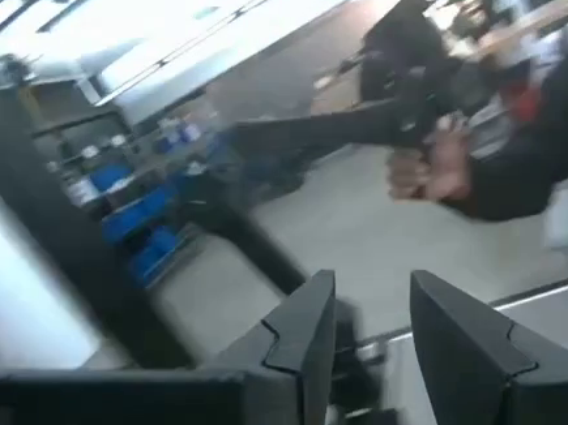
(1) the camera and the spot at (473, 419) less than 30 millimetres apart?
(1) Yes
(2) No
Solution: (2)
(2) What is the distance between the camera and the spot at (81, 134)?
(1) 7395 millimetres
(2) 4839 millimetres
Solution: (2)
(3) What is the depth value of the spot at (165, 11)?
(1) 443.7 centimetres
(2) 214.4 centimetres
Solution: (1)
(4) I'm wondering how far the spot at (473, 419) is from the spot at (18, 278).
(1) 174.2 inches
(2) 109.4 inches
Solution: (1)
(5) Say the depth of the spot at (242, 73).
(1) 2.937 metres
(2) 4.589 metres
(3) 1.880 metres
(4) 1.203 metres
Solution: (2)
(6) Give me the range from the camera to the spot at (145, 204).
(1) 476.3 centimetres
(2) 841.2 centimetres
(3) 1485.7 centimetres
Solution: (1)
